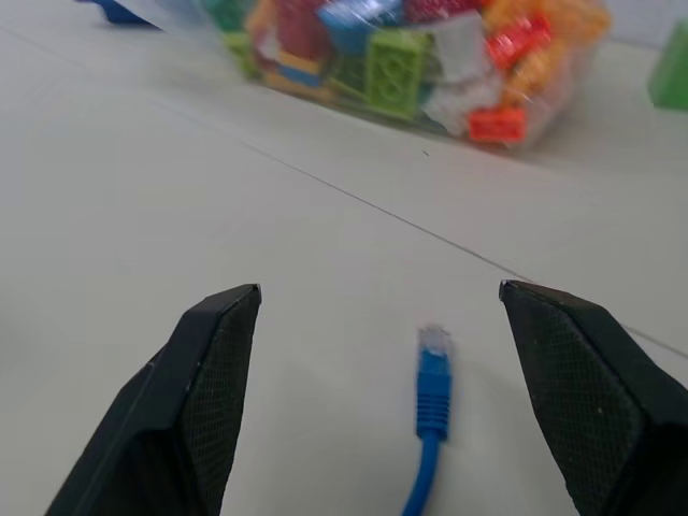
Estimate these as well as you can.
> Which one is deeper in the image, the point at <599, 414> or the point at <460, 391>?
The point at <460, 391>.
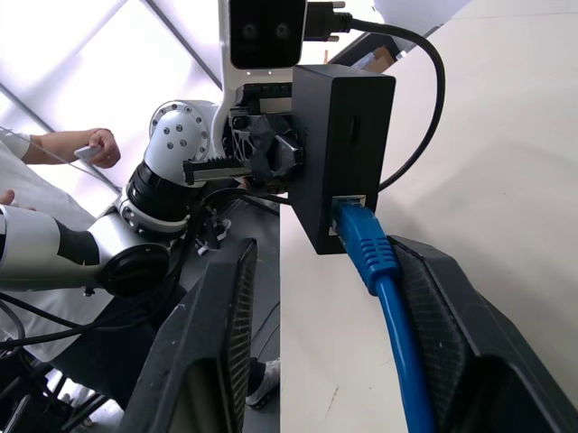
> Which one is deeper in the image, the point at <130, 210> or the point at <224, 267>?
The point at <130, 210>.
